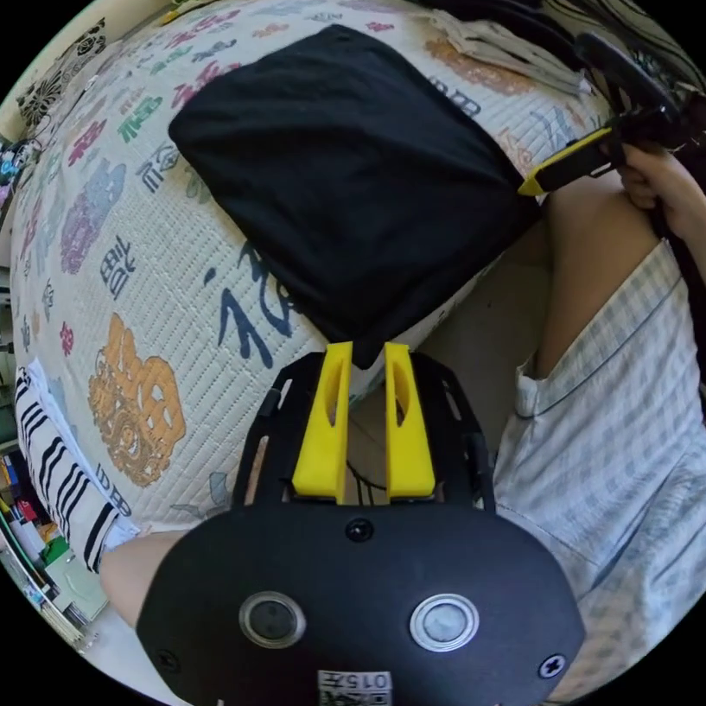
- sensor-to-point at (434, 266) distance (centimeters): 20
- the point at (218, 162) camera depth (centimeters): 17
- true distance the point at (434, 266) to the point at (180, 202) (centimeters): 27
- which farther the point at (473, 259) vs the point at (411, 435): point at (473, 259)
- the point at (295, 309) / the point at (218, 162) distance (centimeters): 17
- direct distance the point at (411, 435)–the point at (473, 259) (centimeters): 20
